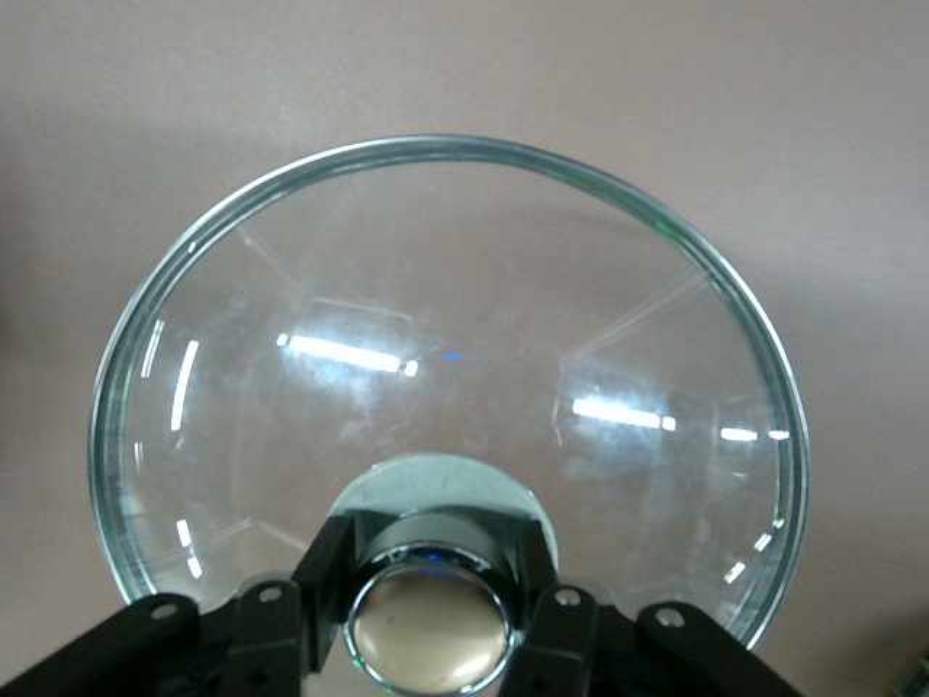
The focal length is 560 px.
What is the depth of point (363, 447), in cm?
29.7
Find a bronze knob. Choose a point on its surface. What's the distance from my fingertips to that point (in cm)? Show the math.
Where the fingertips would meet: at (433, 567), depth ~ 16.4 cm
Bronze knob: at (430, 632), depth ~ 13.6 cm
Ahead = object depth - fingertip depth = 13.6 - 16.4 = -2.8 cm
Right of the fingertips ~ 0.1 cm
Down from the fingertips ~ 0.5 cm
Distance = sqrt(ahead**2 + right**2 + down**2) = sqrt((-2.8)**2 + 0.1**2 + 0.5**2) = 2.8 cm
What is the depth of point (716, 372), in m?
0.304
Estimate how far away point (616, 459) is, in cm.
30.6
